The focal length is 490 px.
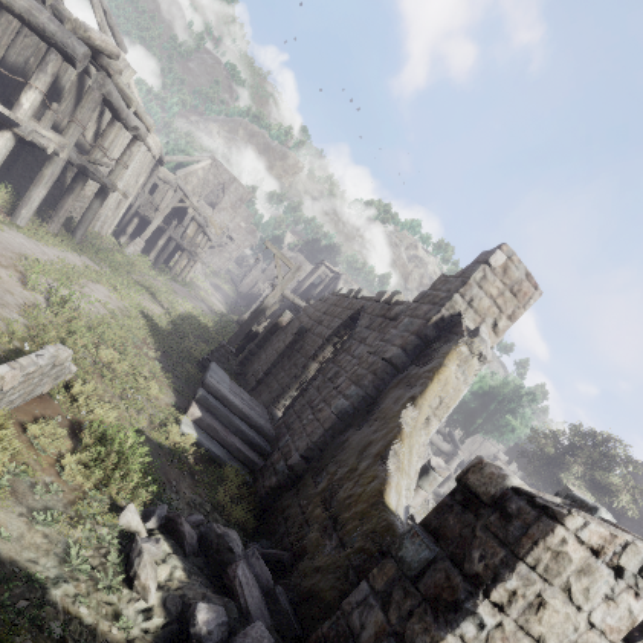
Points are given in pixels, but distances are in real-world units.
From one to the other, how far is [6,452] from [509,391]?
1562 inches

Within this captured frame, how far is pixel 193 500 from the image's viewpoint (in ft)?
26.1

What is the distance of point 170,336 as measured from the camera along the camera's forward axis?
638 inches

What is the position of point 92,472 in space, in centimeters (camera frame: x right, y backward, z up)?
(-317, -620, -209)

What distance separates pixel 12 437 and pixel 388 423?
5.74 m

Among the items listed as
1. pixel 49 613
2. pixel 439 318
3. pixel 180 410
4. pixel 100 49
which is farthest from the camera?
pixel 100 49

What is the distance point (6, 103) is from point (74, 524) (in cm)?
1328

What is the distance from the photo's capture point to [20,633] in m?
3.69

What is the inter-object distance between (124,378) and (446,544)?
25.5 ft

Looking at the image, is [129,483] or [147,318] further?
[147,318]

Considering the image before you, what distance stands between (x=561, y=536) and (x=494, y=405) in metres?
38.3

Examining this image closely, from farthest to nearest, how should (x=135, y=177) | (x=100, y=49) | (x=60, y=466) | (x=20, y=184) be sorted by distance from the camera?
(x=135, y=177) → (x=20, y=184) → (x=100, y=49) → (x=60, y=466)

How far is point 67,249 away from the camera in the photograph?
14940 millimetres

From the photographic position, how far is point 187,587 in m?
5.38

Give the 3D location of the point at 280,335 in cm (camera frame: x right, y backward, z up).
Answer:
(-195, -2197, -73)

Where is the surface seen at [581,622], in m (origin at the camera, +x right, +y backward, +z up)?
(2.23, -4.26, -2.63)

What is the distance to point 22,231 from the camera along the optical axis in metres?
12.9

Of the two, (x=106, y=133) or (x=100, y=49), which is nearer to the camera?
(x=100, y=49)

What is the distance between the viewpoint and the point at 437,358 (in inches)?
348

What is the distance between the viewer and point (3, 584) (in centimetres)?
396

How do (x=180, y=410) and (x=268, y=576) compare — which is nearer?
(x=268, y=576)

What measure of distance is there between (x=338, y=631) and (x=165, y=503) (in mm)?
3375

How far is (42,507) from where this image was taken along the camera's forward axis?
5.12 m
